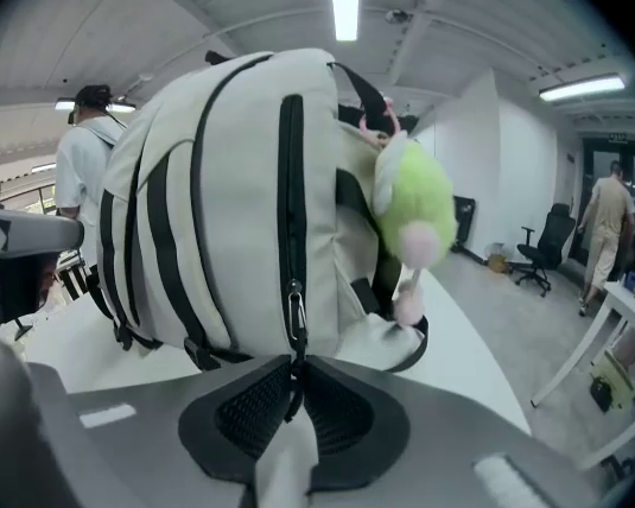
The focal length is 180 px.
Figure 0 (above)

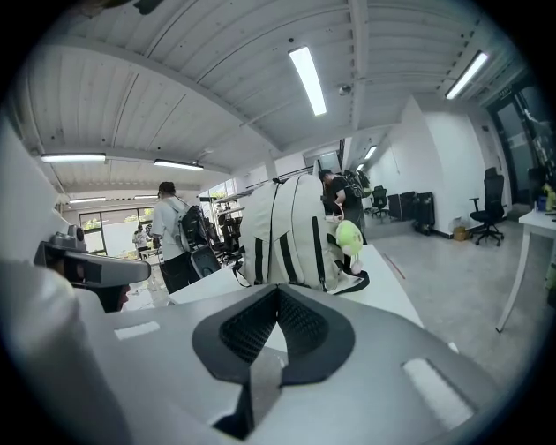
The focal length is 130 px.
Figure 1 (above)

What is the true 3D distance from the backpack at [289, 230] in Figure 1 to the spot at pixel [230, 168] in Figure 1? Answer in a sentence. The distance of the backpack at [289, 230] in Figure 1 from the spot at pixel [230, 168] in Figure 1 is about 431.7 cm.
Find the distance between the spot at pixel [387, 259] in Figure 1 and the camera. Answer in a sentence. From where the picture was taken, the spot at pixel [387, 259] in Figure 1 is about 172.6 cm away.
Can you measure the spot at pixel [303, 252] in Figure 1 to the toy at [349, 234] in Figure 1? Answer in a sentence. The toy at [349, 234] in Figure 1 lies at a distance from the spot at pixel [303, 252] in Figure 1 of about 13.2 cm.
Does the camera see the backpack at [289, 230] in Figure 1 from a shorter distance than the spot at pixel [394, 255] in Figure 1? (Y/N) Y.
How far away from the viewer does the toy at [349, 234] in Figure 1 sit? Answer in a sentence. The camera sees the toy at [349, 234] in Figure 1 at a depth of 31.2 cm.
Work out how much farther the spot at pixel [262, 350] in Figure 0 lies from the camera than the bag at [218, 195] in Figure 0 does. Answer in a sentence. The depth of the spot at pixel [262, 350] in Figure 0 minus the depth of the bag at [218, 195] in Figure 0 comes out to 2.5 cm.
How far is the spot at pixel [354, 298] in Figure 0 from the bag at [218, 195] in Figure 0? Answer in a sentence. Measured in 3D, the distance from the spot at pixel [354, 298] in Figure 0 to the bag at [218, 195] in Figure 0 is 11.0 cm.
